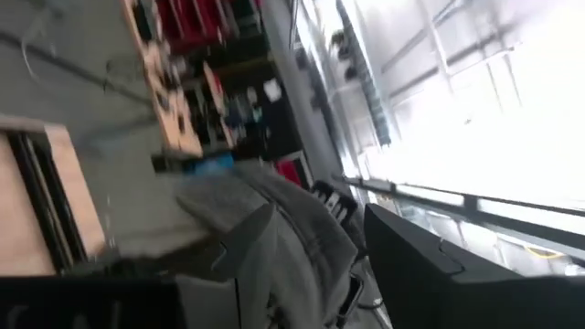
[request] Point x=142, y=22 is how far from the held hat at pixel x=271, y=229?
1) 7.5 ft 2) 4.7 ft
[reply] 1) 7.5 ft
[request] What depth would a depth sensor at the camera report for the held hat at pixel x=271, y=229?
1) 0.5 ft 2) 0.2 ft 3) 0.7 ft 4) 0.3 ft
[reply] 4) 0.3 ft
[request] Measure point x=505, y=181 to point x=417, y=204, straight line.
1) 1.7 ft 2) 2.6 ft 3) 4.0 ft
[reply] 2) 2.6 ft
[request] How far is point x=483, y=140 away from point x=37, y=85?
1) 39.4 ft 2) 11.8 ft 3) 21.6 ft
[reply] 2) 11.8 ft
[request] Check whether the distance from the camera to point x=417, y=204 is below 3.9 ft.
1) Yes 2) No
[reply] 2) No
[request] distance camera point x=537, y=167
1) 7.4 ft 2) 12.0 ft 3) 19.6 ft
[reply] 1) 7.4 ft
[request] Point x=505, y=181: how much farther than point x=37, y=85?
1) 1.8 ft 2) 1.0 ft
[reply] 1) 1.8 ft
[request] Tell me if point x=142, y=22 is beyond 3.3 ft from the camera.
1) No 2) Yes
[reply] 2) Yes
